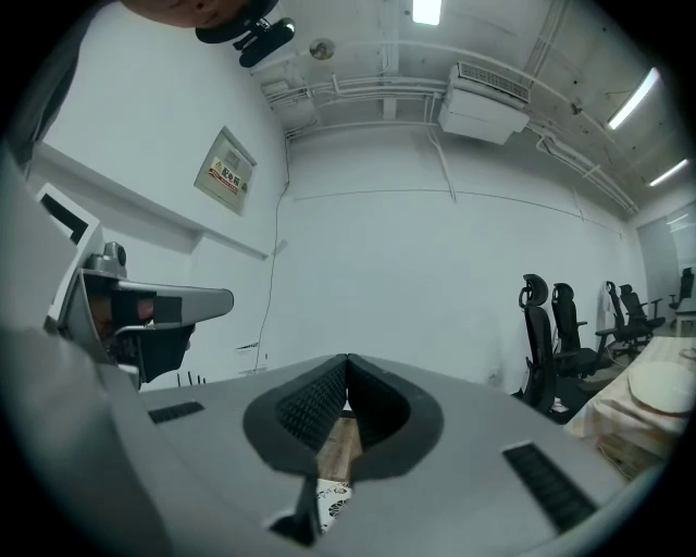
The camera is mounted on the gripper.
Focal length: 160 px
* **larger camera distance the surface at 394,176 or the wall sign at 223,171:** The surface at 394,176
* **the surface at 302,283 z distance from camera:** 1.43 m
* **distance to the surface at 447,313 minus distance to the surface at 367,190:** -0.27 m
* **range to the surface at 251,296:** 1.25 m
